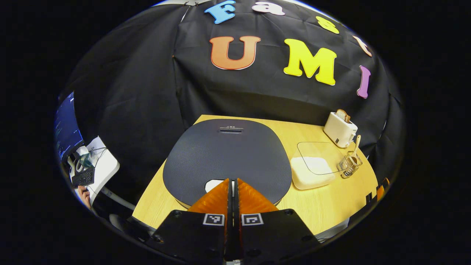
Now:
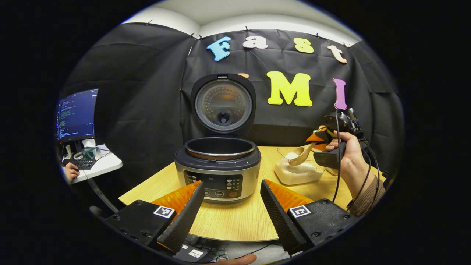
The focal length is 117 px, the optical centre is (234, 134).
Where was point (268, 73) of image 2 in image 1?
[286, 40]
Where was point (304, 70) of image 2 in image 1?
[329, 47]
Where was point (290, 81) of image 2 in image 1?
[313, 54]
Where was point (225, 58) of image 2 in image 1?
[228, 20]
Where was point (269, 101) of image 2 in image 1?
[286, 70]
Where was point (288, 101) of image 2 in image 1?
[309, 75]
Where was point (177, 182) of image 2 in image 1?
hidden
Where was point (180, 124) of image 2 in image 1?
[176, 94]
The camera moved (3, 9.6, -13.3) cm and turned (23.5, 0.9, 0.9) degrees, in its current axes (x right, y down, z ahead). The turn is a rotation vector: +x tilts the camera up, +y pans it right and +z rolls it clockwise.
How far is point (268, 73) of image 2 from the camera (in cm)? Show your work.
Match in image 1: (286, 40)
Lens distortion: too large to triangulate
Depth by eye ≈ 73.8 cm
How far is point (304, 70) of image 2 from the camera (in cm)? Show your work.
Match in image 1: (329, 47)
Lens distortion: too large to triangulate
Depth by eye ≈ 64.2 cm
